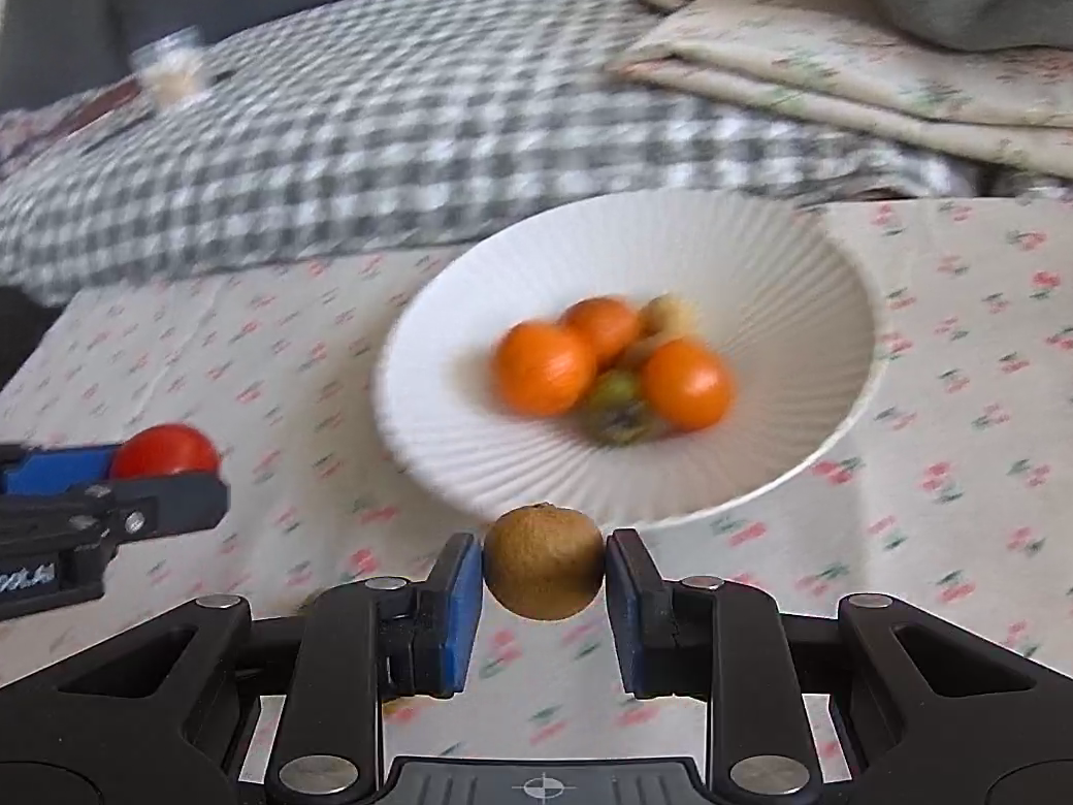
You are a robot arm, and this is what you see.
The z-distance from the camera to the red tomato at (x=163, y=450) is 221 mm.
The green fruit at (x=616, y=417) has a width of 26 mm.
A gripper closing on the orange tomato at (x=542, y=361) needs an opening of about 44 mm.
The orange tomato at (x=542, y=361) lies at roughly 322 mm from the camera.
